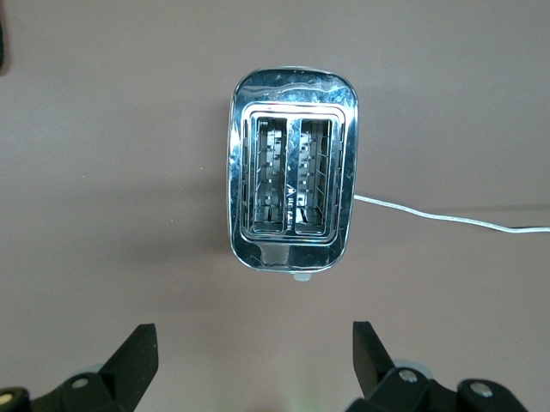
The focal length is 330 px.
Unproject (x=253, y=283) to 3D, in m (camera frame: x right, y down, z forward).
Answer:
(-0.043, 0.143, 0.621)

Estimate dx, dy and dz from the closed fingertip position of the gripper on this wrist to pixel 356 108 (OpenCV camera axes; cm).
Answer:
(10.2, -17.4, 22.1)

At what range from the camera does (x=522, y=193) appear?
58.4cm

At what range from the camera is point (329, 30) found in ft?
1.75

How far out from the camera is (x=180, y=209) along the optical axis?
0.59 meters

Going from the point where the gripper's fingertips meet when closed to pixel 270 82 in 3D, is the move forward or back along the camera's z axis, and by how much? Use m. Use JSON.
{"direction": "forward", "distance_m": 0.212}

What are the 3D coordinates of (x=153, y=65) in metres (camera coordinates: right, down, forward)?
(-0.204, -0.234, 0.544)

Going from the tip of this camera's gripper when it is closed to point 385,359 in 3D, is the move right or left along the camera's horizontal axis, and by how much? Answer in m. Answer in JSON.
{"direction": "right", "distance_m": 0.049}

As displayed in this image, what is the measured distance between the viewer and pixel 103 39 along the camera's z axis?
53.6cm

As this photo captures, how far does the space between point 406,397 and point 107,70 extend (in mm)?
619

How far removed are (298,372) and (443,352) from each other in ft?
0.94

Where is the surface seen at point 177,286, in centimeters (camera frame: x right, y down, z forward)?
(-18.7, 14.8, 62.2)

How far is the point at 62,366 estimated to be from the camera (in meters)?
0.66

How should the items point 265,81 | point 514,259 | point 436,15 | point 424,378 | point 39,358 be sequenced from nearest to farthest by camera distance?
point 424,378 < point 265,81 < point 436,15 < point 514,259 < point 39,358

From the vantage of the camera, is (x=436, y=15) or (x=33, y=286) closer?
(x=436, y=15)

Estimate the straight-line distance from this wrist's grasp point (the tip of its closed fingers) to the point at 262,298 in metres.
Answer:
0.48

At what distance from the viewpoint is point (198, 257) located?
24.04 inches

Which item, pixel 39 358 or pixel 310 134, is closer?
pixel 310 134

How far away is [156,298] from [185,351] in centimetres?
12.3

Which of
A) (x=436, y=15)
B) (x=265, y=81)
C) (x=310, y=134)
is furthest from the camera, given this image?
(x=436, y=15)

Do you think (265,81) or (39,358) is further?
(39,358)

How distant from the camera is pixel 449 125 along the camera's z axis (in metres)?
0.56

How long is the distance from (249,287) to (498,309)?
47.7cm

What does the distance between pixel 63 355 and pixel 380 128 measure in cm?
74.2

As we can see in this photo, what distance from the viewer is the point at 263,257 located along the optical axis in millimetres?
420

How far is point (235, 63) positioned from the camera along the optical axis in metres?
0.54

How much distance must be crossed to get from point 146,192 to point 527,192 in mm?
675
